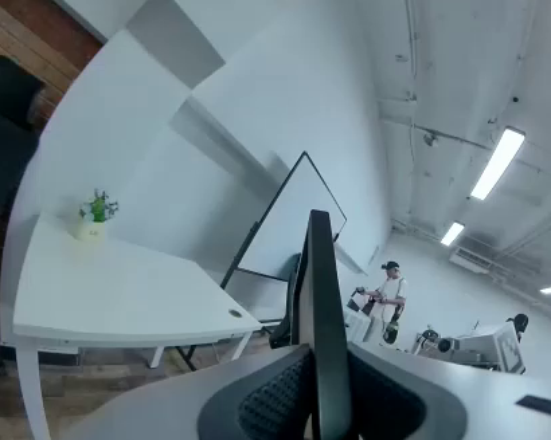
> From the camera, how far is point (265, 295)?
2.11 m.
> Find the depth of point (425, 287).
3.93 m.
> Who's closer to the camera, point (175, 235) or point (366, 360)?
Point (366, 360).
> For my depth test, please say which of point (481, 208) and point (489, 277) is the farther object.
Point (489, 277).
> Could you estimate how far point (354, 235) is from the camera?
3.01 m.
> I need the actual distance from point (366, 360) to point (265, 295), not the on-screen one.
2.18 m.
